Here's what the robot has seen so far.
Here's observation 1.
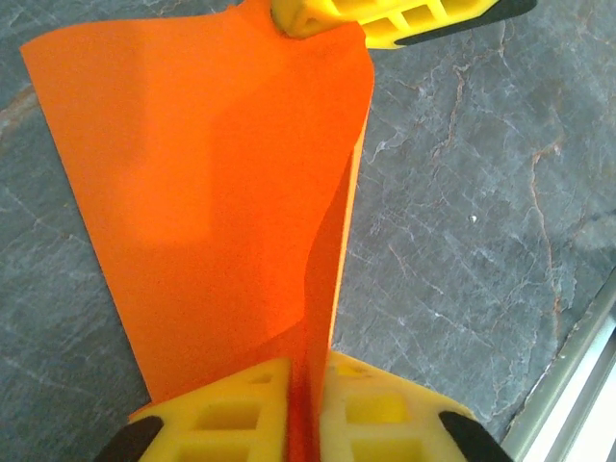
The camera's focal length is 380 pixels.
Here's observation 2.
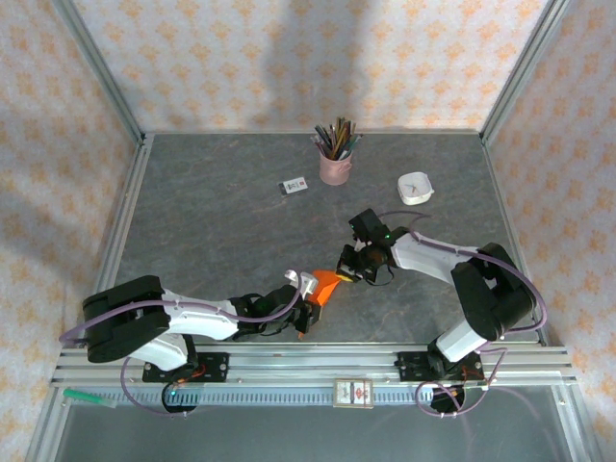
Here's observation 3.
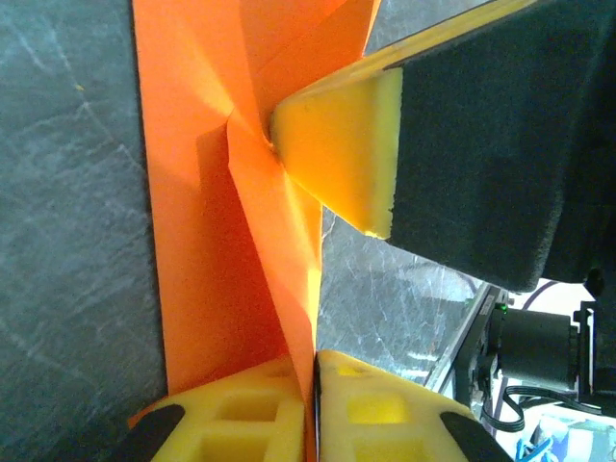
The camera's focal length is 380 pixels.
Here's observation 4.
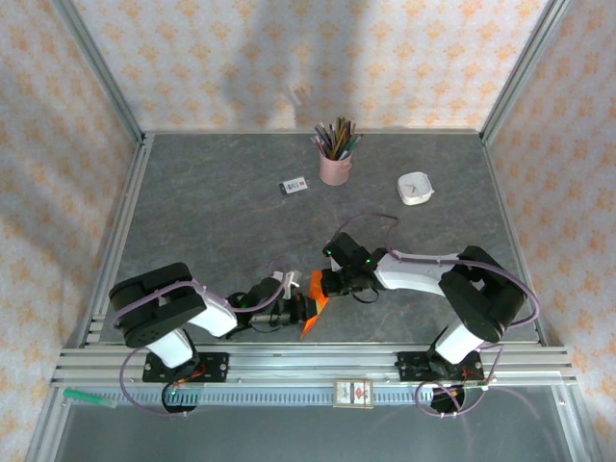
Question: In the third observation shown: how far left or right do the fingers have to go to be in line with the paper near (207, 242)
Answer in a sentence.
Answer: Seen from the wrist camera, the paper near (207, 242) is offset from the fingertips by 21 millimeters to the left.

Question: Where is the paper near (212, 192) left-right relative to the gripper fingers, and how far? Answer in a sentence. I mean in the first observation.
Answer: Measured sideways from the fingers, the position of the paper near (212, 192) is 28 millimeters to the left.

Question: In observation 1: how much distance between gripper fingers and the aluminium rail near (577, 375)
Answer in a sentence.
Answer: The distance separating the aluminium rail near (577, 375) from the fingertips is 161 millimeters.

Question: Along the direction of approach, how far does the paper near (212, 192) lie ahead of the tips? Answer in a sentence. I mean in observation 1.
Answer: The forward distance from the fingertips along the approach axis to the paper near (212, 192) is 34 millimeters.

